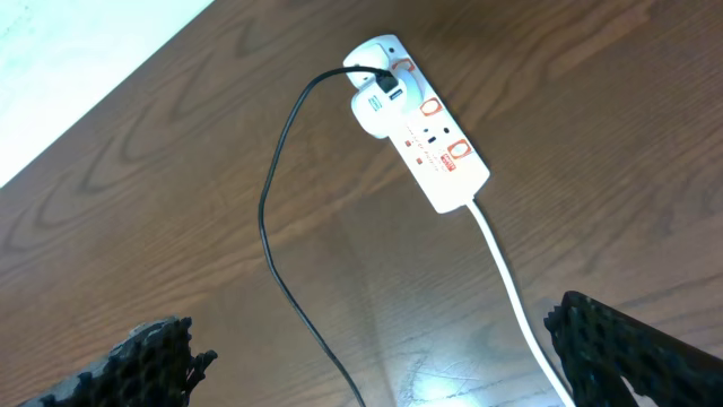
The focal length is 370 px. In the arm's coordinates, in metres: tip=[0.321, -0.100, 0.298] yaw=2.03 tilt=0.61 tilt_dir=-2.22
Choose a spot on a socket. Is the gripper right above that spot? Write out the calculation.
Socket: at (424, 129)
Where the gripper would land: (447, 266)
Offset right in the picture ≈ -0.018 m
Offset up in the picture ≈ 0.142 m
Picture right, in the arm's axes = (cos(yaw), sin(yaw)) = (cos(2.03), sin(2.03)) = (-0.443, 0.896)
Picture up, in the arm's axes = (-sin(yaw), cos(yaw)) = (-0.896, -0.443)
Move = offset right × picture right + offset up × picture up = -0.018 × (-0.443, 0.896) + 0.142 × (-0.896, -0.443) = (-0.119, -0.079) m
Target = tip + move = (0.321, -0.100) + (-0.119, -0.079) = (0.202, -0.179) m
Length of the move = √((-0.119)² + (-0.079)²) = 0.143 m
Lined up (within 0.02 m)? 0.143 ≥ 0.02, so no
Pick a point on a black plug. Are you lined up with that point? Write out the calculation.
Black plug: at (389, 83)
Where the gripper would land: (447, 266)
Offset right in the picture ≈ -0.046 m
Offset up in the picture ≈ 0.179 m
Picture right, in the arm's axes = (cos(yaw), sin(yaw)) = (cos(2.03), sin(2.03)) = (-0.443, 0.896)
Picture up, in the arm's axes = (-sin(yaw), cos(yaw)) = (-0.896, -0.443)
Move = offset right × picture right + offset up × picture up = -0.046 × (-0.443, 0.896) + 0.179 × (-0.896, -0.443) = (-0.140, -0.121) m
Target = tip + move = (0.321, -0.100) + (-0.140, -0.121) = (0.181, -0.221) m
Length of the move = √((-0.140)² + (-0.121)²) = 0.185 m
Lined up (within 0.02 m)? 0.185 ≥ 0.02, so no
